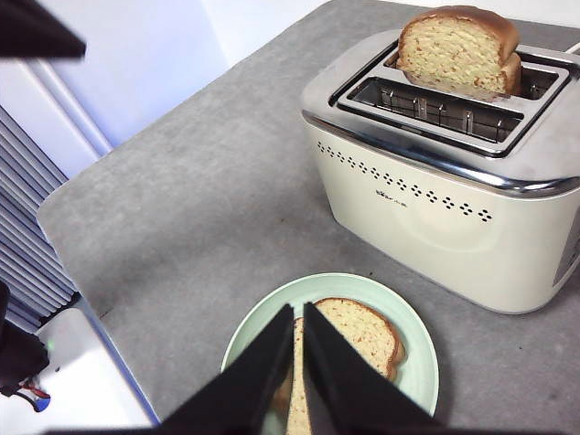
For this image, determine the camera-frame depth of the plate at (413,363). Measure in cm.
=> 37.3 cm
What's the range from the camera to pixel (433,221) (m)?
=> 0.332 m
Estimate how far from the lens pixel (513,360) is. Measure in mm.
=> 355 mm
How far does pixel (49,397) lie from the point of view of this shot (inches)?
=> 18.8 in
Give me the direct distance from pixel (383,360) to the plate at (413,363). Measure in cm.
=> 2.9 cm
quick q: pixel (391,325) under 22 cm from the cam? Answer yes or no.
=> no
